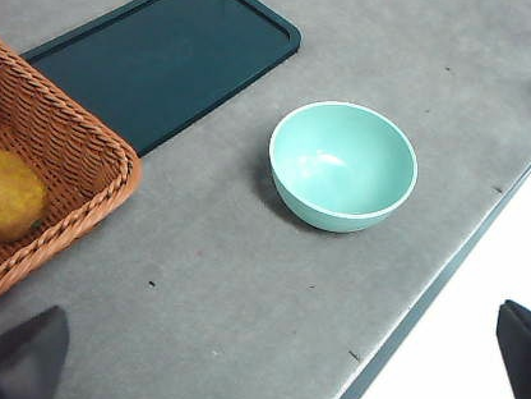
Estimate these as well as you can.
Facing the same way as the lens, would the dark teal rectangular plate at x=161, y=60 be off to your right or left?
=> left
In a horizontally flipped print of this photo, which half, left or right, should you tell a friend to check for the part of the dark teal rectangular plate at x=161, y=60?
=> right
